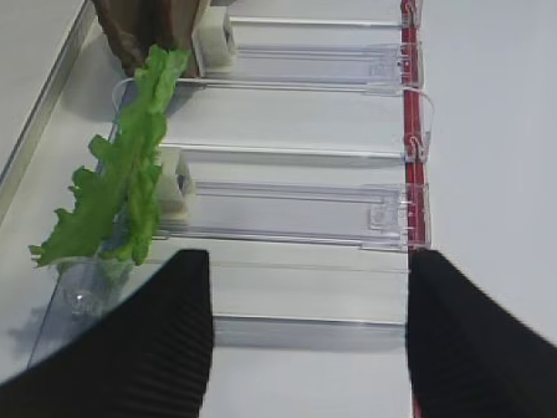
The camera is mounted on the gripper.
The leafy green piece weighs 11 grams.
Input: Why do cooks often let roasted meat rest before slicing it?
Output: Resting helps the meat keep more of its juices when it is cut.
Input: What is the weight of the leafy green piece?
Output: 11 grams
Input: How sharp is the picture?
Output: It is fairly soft, without much fine detail.
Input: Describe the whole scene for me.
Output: A clear rack-like structure with several horizontal bars lies over a pale surface, with a red strip along its right side. A leafy green piece hangs over the left side near some white parts and something brown at the top. Two dark, blurry gripper fingers reach in from the bottom corners.
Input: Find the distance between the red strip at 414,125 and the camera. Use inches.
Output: The estimated depth of the red strip at 414,125 from the camera is 13.9 inches.
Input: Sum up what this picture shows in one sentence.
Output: A gripper with two dark fingers is over a clear rack with a piece of leafy green on its left side.
